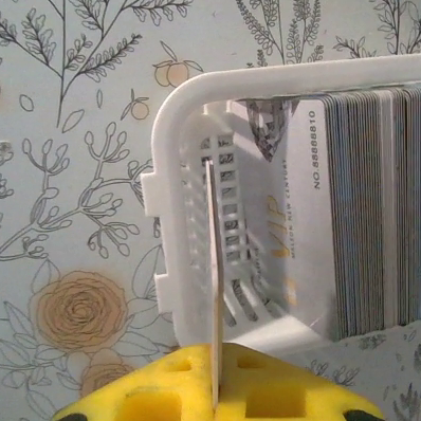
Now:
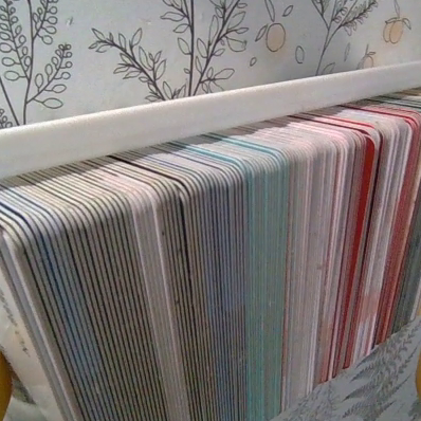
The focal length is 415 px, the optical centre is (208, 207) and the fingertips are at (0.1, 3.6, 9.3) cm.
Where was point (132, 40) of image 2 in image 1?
[359, 44]
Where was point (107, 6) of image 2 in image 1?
[346, 23]
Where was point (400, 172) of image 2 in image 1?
out of view
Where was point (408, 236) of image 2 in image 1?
out of view
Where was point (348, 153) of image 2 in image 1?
out of view
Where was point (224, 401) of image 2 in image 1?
out of view
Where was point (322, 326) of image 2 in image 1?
out of view
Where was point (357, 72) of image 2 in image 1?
out of view
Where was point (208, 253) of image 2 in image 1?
[419, 140]
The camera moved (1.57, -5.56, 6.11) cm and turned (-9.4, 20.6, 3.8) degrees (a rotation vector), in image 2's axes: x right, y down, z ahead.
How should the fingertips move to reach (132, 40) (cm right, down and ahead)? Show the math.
Same point in image 1: (359, 44)
Lens distortion: small
Corrected for the turn = (359, 44) rotated by (9.4, -20.6, -3.8) degrees = (196, -34)
Parallax in y = -34 - 40 = -74 px
Pixels from centre = -34 - 207 = -241 px
Depth = (focal length * move down - pixels from centre * move ahead) / parallax = (415 * (-5.56) - (-241) * 6.11) / (-74) = (-2307.4 - (-1472.51)) / (-74) = -834.89 / (-74) = 11.3 cm
Right of the camera = (x - centre x) * depth / focal length = (132 - 208) * 11.3 / 415 = -2.1 cm
Down from the camera = (y - centre y) * depth / focal length = (40 - 207) * 11.3 / 415 = -4.5 cm
From the fingertips = (right, down, depth) - fingertips = (-2.1, -4.5, 11.3) - (0.1, 3.6, 9.3) = (-2.2, -8.1, 2.0) cm
Would the fingertips close on that exact spot? no
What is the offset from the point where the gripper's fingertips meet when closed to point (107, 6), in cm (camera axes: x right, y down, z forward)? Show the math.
Same point in image 1: (346, 23)
Lens distortion: small
Corrected for the turn = (346, 23) rotated by (9.4, -20.6, -3.8) degrees = (182, -59)
Parallax in x = 182 - 107 = 75 px
Pixels from centre = 182 - 208 = -26 px
Depth = (focal length * move right - pixels from centre * move ahead) / parallax = (415 * 1.57 - (-26) * 6.11) / 75 = (651.55 - (-158.86)) / 75 = 810.41 / 75 = 10.8 cm
Right of the camera = (x - centre x) * depth / focal length = (107 - 208) * 10.8 / 415 = -2.6 cm
Down from the camera = (y - centre y) * depth / focal length = (6 - 207) * 10.8 / 415 = -5.2 cm
From the fingertips = (right, down, depth) - fingertips = (-2.6, -5.2, 10.8) - (0.1, 3.6, 9.3) = (-2.7, -8.8, 1.5) cm
Would the fingertips close on that exact spot? no
